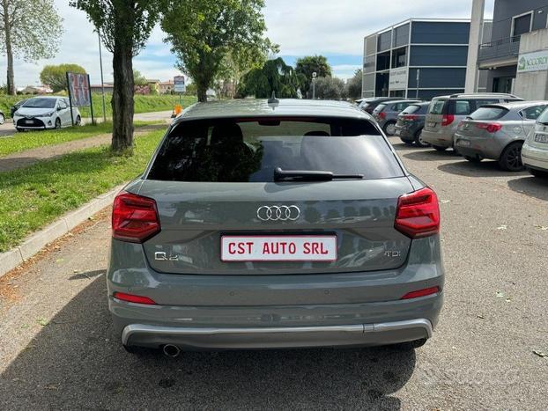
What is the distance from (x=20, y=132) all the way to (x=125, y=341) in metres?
21.3

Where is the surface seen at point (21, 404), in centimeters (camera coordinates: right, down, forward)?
(-142, 112, 272)

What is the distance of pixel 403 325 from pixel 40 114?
22.1 metres

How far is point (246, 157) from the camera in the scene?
9.18 ft

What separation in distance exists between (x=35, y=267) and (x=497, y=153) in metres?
10.1

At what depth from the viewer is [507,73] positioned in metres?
35.8

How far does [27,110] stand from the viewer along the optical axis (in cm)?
2150

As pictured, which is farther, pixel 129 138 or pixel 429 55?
pixel 429 55

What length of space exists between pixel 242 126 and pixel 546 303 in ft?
9.78

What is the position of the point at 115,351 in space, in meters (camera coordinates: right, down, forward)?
(-1.07, 0.99, 3.28)

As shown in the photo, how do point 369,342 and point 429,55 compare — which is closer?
point 369,342

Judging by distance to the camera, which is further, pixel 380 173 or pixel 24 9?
pixel 24 9

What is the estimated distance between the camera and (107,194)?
804 centimetres

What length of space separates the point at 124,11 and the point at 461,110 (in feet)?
31.8

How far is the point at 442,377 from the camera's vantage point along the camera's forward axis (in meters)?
2.95

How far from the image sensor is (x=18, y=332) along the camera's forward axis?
3.58 m

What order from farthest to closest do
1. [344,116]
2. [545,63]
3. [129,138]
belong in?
[545,63], [129,138], [344,116]

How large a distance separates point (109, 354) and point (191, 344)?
1017mm

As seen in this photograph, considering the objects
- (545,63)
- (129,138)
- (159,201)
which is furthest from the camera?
(545,63)

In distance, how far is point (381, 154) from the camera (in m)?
2.85

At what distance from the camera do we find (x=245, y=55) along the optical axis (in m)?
32.8

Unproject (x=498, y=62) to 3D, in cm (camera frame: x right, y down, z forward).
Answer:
(1527, -978, 3294)

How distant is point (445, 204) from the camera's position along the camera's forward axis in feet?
26.2
